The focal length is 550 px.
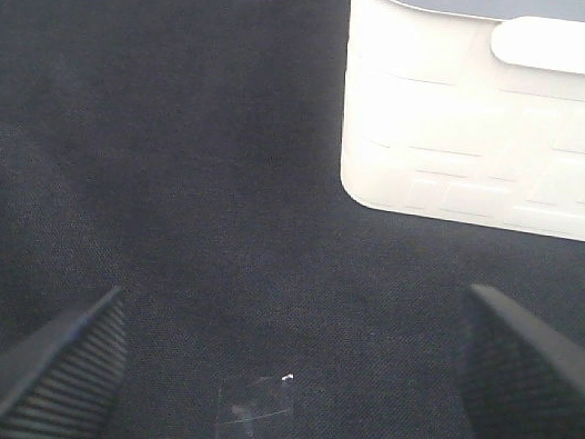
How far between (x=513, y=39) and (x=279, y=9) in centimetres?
35.1

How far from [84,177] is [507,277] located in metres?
0.330

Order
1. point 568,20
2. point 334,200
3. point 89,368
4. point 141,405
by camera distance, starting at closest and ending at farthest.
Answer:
point 89,368 < point 568,20 < point 141,405 < point 334,200

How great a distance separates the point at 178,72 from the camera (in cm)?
51.4

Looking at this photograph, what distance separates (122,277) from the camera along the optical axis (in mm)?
391

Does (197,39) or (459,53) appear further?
(197,39)

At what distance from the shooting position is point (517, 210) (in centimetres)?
40.9

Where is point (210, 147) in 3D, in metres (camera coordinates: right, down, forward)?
(-0.069, -0.061, 0.464)

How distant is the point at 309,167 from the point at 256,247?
8.9 cm

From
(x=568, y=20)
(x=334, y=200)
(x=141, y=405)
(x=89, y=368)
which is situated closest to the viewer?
(x=89, y=368)

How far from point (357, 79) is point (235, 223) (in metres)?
0.148

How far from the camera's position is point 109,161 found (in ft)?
1.474

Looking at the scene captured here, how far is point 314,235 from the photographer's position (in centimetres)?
42.0

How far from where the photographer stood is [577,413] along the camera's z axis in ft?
0.259

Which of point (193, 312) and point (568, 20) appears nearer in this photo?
point (568, 20)

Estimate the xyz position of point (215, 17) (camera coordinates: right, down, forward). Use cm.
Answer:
(-8.0, -21.0, 56.6)

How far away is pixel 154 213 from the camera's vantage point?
1.386 feet

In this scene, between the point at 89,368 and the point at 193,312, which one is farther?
the point at 193,312

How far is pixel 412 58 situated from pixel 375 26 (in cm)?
2.7

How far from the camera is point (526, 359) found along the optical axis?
9.3 cm

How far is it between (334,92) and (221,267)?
209mm

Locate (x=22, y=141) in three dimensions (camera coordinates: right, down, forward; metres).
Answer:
(-0.221, -0.064, 0.455)

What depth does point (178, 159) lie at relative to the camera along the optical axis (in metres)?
0.454
